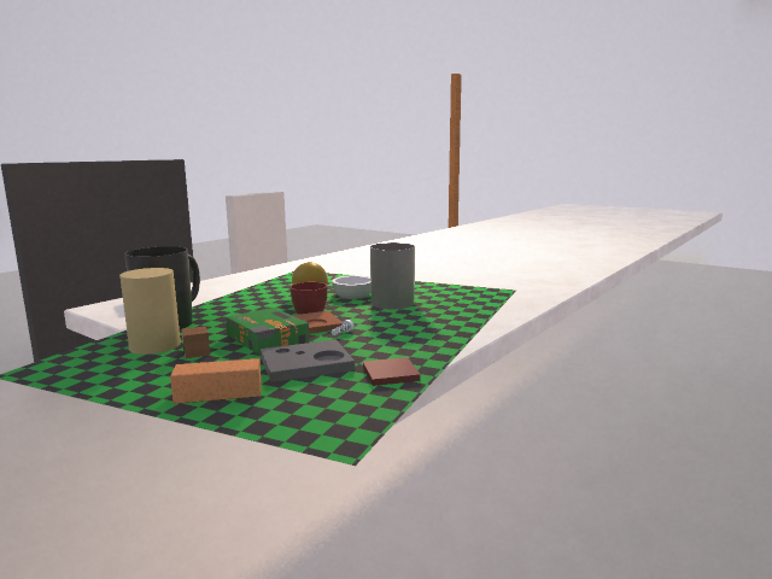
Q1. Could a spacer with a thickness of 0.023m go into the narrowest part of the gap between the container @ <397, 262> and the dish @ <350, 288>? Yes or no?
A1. no

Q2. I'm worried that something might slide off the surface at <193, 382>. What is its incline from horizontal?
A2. around 90°

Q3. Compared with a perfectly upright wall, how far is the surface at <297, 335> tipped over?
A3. around 0°

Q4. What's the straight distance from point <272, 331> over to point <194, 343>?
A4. around 0.086m

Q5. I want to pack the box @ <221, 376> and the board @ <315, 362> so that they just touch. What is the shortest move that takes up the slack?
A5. around 0.011m

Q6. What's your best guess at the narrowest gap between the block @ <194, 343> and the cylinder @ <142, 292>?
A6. around 0.017m

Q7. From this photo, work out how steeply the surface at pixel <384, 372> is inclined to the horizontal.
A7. around 1°

